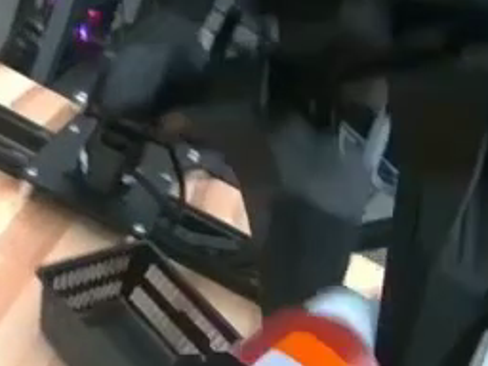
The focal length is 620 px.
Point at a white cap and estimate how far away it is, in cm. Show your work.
Position in the image: (336, 304)
Endpoints: (321, 293), (375, 325)
Size in pixels = sqrt((375 - 321)^2 + (325 - 293)^2) = 63 px
True size ≈ 1.4 cm
Depth = focal length * true size / size in pixels = 620 * 1.4 / 63 = 13.8 cm
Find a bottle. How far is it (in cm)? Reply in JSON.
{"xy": [307, 351], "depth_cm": 12.5}
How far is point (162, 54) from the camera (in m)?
0.183
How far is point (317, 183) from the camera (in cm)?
17.3
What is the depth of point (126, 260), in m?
0.489
